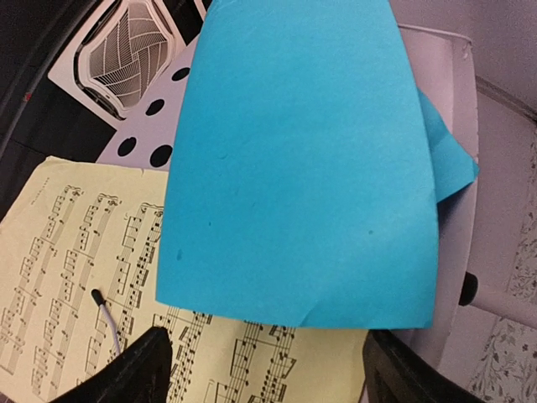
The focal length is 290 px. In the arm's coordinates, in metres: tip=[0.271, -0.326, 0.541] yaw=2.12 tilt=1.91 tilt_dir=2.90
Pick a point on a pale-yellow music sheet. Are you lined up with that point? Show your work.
Pale-yellow music sheet: pixel (80, 228)
Where the gripper would land if lowered vertically: (267, 342)
Gap right in the picture ≈ -0.007 m
Gap up in the picture ≈ 0.064 m
Picture right, in the arm's axes = (cos(yaw), sin(yaw)) = (cos(2.12), sin(2.12)) = (-0.522, 0.853)
Picture up, in the arm's axes = (-sin(yaw), cos(yaw)) = (-0.853, -0.522)
Move = gap right × picture right + gap up × picture up = -0.007 × (-0.522, 0.853) + 0.064 × (-0.853, -0.522) = (-0.051, -0.039) m
New position = tip + move = (0.271, -0.326) + (-0.051, -0.039) = (0.220, -0.365) m
Length of the move = √((-0.051)² + (-0.039)²) = 0.064 m
Lined up (within 0.02 m)? 0.064 ≥ 0.02, so no
